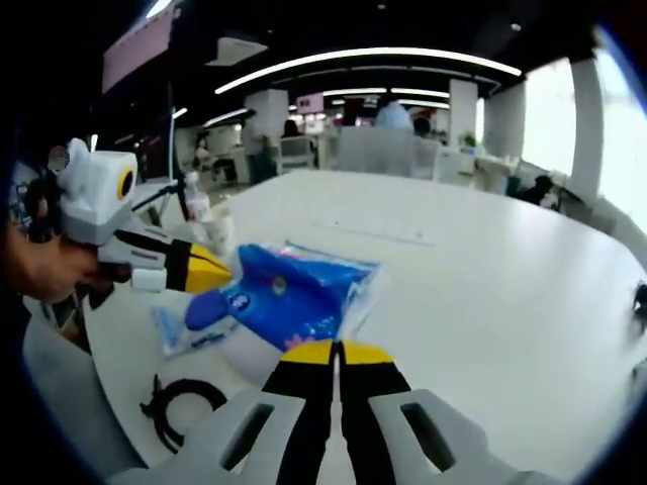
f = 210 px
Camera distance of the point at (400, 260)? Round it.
38 cm.
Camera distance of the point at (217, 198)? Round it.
325 cm.
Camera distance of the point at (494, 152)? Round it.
359 cm.
